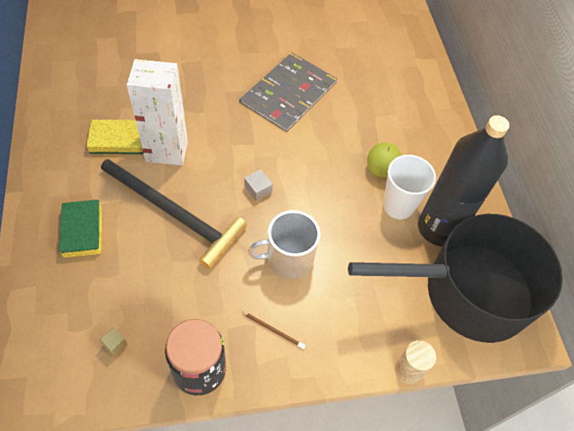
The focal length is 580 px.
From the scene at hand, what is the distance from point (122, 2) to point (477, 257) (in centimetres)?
101.9

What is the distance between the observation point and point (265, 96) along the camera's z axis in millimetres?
1263

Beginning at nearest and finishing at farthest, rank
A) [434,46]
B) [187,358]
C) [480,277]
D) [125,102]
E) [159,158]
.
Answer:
1. [187,358]
2. [480,277]
3. [159,158]
4. [125,102]
5. [434,46]

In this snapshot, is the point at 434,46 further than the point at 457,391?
No

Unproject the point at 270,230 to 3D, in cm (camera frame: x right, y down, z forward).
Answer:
(-2.9, 2.6, 99.5)

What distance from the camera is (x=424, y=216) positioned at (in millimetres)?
1082

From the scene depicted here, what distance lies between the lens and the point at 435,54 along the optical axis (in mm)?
1380

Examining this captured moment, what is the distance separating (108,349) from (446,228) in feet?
2.049

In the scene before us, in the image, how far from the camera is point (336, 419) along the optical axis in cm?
157.6

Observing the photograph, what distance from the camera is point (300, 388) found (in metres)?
0.949

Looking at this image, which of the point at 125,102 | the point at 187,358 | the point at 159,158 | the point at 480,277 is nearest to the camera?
the point at 187,358

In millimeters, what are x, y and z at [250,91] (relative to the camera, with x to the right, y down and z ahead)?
(-80, -272, 1267)

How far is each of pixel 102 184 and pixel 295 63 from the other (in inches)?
20.21

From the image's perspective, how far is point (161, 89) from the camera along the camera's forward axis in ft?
3.218

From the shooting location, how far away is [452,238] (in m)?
1.033

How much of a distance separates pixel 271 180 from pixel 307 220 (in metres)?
0.170

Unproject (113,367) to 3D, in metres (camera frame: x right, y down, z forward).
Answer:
(-0.286, 0.249, 0.949)

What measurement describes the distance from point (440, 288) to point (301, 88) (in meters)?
0.554

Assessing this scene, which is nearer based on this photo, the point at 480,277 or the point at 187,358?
the point at 187,358

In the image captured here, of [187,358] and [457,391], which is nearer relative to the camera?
[187,358]

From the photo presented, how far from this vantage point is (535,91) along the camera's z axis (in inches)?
43.22

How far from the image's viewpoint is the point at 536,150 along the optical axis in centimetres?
111.1

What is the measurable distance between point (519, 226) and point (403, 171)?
23.3 cm
